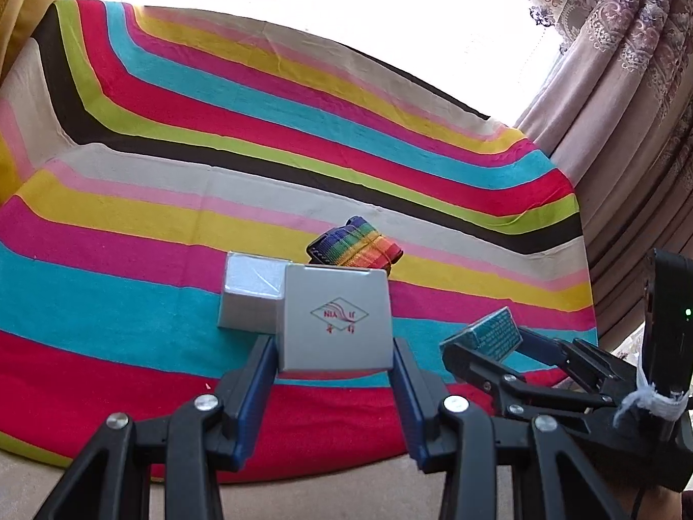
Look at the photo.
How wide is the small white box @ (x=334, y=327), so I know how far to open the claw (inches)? About 1.5 inches
